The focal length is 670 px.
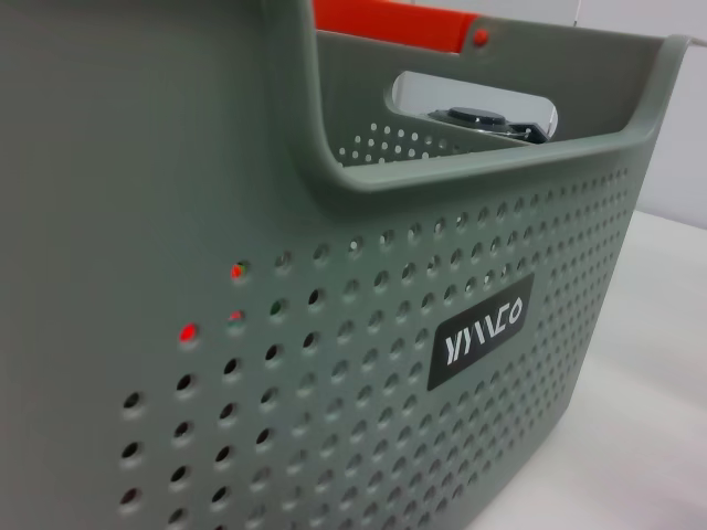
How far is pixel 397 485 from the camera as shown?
191 mm

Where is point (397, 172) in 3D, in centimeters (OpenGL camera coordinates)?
(1.0, 1.9, -13.4)

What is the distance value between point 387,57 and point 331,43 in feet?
0.129

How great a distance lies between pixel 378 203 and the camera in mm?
141

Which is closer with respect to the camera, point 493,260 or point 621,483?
point 493,260

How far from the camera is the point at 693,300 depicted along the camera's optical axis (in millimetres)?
561

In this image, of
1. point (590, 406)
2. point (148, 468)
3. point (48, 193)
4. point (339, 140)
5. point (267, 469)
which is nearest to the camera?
point (48, 193)

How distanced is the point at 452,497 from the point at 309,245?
0.441ft

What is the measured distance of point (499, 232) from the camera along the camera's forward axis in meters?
0.188

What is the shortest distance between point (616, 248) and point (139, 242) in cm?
25.5

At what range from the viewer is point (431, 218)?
159mm

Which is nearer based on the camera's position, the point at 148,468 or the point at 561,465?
the point at 148,468

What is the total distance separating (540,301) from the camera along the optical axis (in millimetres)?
234

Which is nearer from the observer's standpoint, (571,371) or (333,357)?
(333,357)

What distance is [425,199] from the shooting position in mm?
154

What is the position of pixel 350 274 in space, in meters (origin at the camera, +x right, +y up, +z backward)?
(0.001, -0.001, -0.143)

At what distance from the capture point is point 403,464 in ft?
0.629

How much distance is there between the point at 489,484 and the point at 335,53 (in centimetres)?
28.8

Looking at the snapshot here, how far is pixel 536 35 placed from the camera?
0.360m

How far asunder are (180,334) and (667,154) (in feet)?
2.769

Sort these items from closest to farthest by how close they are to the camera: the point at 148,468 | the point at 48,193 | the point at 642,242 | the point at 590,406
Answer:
the point at 48,193 < the point at 148,468 < the point at 590,406 < the point at 642,242

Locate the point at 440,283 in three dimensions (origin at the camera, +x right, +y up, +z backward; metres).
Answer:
(0.024, -0.003, -0.172)

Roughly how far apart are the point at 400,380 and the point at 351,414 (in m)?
0.018
